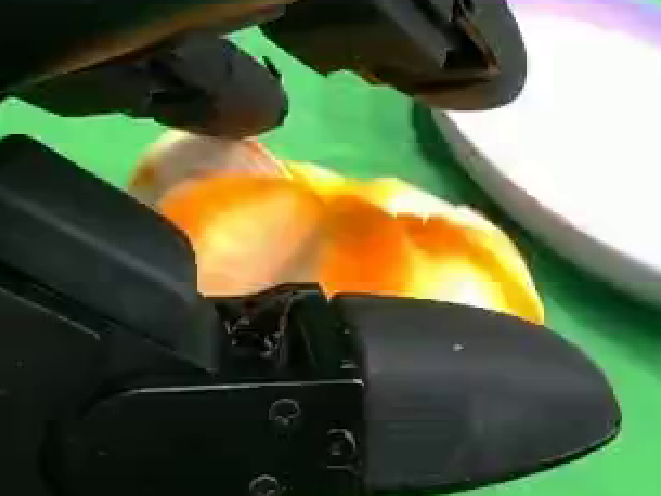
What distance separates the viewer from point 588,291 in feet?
0.830

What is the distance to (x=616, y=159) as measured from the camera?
0.311 meters

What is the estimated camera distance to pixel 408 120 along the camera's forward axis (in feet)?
0.984

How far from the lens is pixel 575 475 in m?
0.201

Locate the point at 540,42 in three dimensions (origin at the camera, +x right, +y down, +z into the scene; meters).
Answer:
(0.088, -0.086, 0.350)

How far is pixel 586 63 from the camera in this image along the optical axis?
35.3cm

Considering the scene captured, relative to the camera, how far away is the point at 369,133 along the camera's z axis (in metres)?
0.288

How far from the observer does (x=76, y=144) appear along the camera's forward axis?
0.801ft

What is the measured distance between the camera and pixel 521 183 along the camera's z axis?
24.4 cm

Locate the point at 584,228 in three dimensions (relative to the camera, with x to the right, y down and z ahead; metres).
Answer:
(0.070, -0.005, 0.233)

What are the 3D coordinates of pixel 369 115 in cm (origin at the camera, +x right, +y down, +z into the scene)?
(1.4, -4.6, 29.7)

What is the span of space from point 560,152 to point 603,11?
0.328ft

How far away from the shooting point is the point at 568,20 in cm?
36.0
